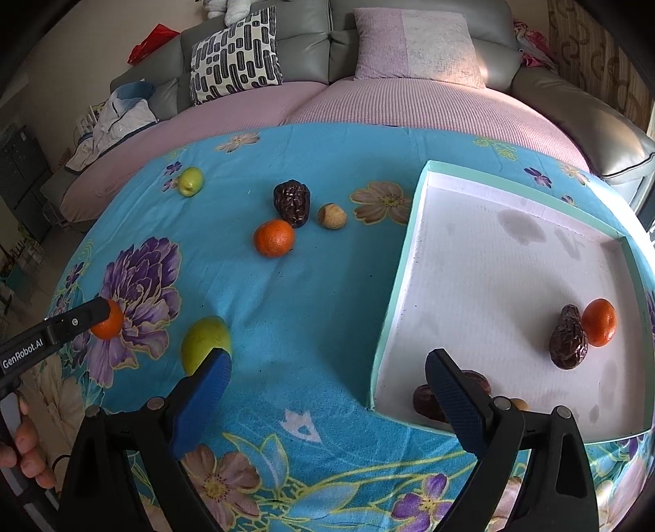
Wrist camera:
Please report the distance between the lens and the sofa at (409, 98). roughly 415 millimeters
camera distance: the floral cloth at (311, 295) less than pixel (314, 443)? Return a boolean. false
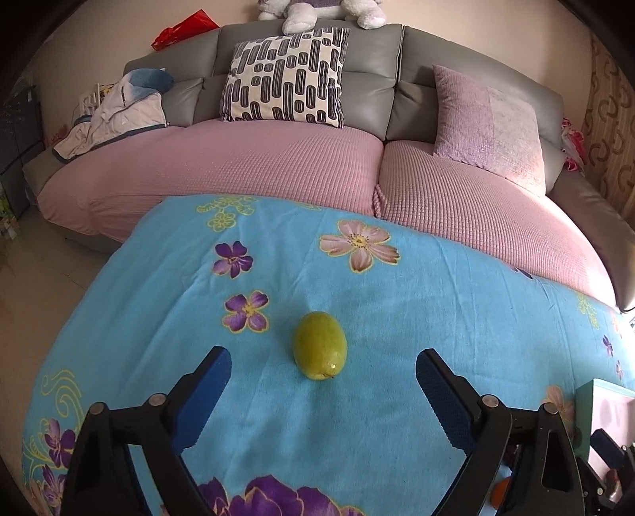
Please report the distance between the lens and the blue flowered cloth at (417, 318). roughly 209 millimeters
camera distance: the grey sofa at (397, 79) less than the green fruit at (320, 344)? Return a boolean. false
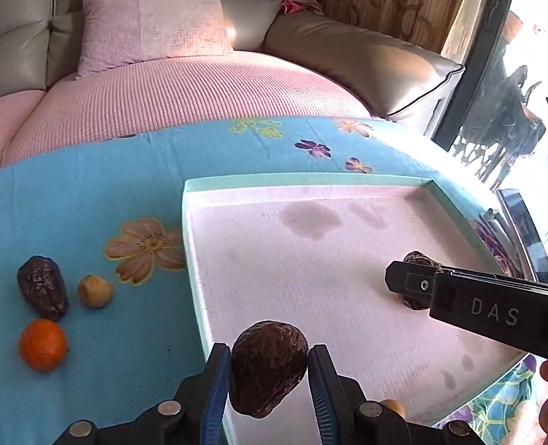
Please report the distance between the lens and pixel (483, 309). roughly 81 millimeters
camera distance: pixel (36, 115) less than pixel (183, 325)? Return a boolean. false
